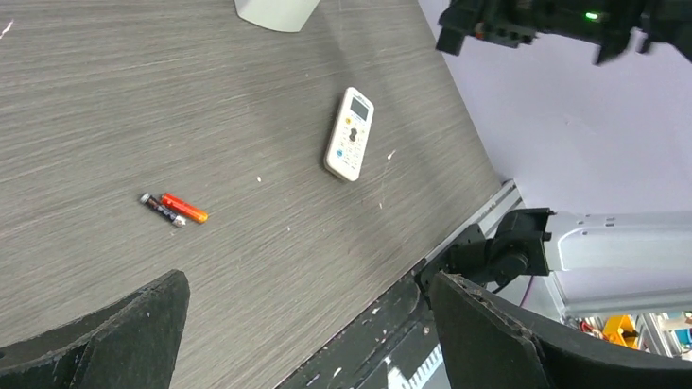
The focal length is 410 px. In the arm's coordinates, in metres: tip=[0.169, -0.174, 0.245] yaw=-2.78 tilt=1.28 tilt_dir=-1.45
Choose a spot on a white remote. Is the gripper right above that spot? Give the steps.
White remote: pixel (351, 127)
Spot straight below the gripper: (137, 324)
Offset right in the picture ≈ 0.215 m
Offset up in the picture ≈ 0.253 m
Picture right, in the arm's axes = (cos(yaw), sin(yaw)) = (cos(-2.78), sin(-2.78)) = (-0.935, -0.354)
Picture up, in the arm's axes = (-sin(yaw), cos(yaw)) = (0.354, -0.935)
Move = offset right × picture right + offset up × picture up = 0.215 × (-0.935, -0.354) + 0.253 × (0.354, -0.935) = (-0.111, -0.313) m
New position = tip + move = (0.169, -0.174) + (-0.111, -0.313) = (0.058, -0.487) m
Length of the move = √((-0.111)² + (-0.313)²) = 0.332 m
Lined up (within 0.02 m)? 0.332 ≥ 0.02, so no
